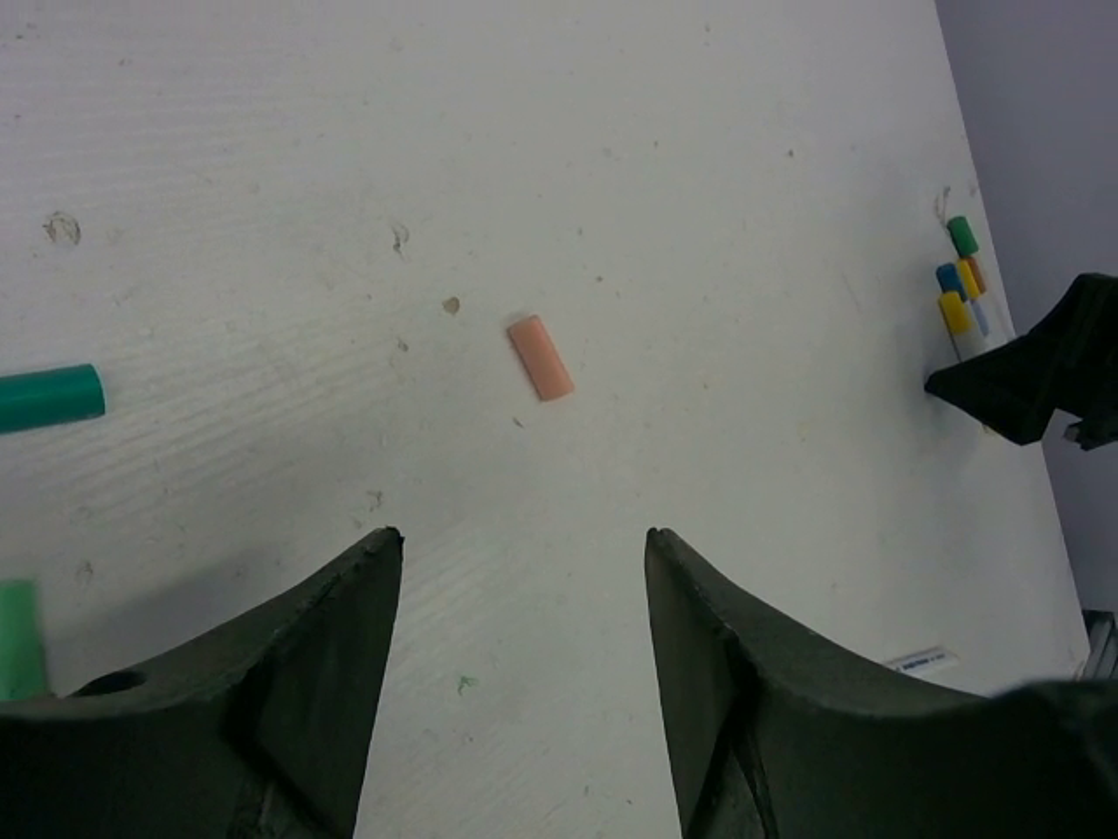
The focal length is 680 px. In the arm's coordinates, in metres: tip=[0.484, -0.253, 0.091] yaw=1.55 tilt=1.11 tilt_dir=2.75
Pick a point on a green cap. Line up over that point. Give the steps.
Green cap: at (67, 394)
Spot straight below the gripper: (388, 532)
Offset right in the image ≈ -0.084 m
Offset up in the image ≈ 0.031 m
Image right, in the arm's axes = (cos(yaw), sin(yaw)) = (cos(1.55), sin(1.55)) = (0.021, 1.000)
Image up, in the arm's axes = (-sin(yaw), cos(yaw)) = (-1.000, 0.021)
Move = offset right × image right + offset up × image up = -0.084 × (0.021, 1.000) + 0.031 × (-1.000, 0.021) = (-0.033, -0.083) m
New position = tip + move = (0.484, -0.253) + (-0.033, -0.083) = (0.451, -0.336) m
Distance to move = √((-0.033)² + (-0.083)²) = 0.089 m
Lined up to begin with (within 0.02 m)? 0.089 ≥ 0.02, so no
